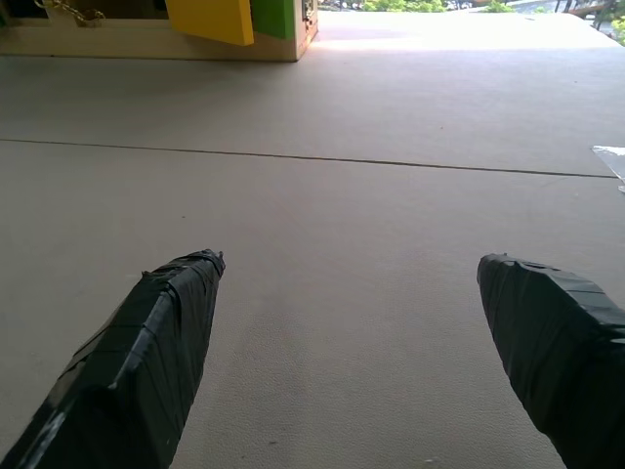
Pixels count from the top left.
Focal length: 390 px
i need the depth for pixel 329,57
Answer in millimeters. 387 millimeters
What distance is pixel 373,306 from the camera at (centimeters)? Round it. 14 centimeters
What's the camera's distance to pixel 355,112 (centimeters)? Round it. 28 centimeters
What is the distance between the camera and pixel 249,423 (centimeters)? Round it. 11 centimeters
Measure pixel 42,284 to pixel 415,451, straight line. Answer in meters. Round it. 0.16 meters
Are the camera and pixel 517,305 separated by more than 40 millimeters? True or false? True
